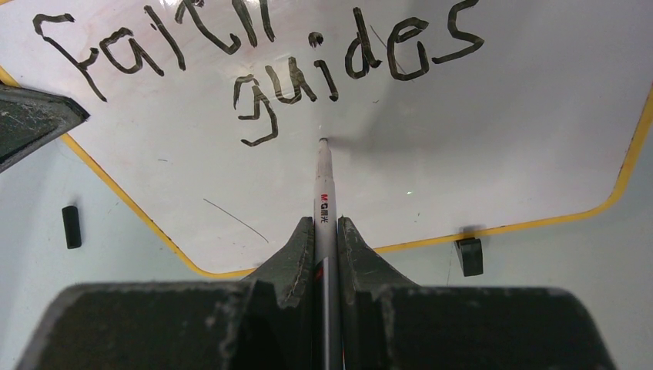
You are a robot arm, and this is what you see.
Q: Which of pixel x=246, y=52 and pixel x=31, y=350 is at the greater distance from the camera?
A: pixel x=246, y=52
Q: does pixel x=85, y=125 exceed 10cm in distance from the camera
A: yes
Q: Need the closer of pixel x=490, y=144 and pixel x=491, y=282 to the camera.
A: pixel x=490, y=144
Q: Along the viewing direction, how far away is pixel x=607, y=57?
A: 14.1cm
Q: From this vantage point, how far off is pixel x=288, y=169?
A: 18.8cm
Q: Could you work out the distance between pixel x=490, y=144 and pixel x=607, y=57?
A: 5.8cm
